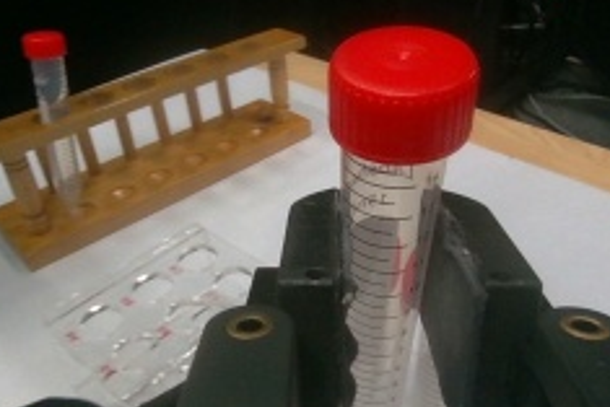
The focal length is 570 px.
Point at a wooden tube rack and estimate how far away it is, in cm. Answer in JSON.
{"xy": [162, 169], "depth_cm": 41.7}
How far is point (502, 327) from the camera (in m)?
0.073
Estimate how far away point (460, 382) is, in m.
0.079
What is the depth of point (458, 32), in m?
1.555
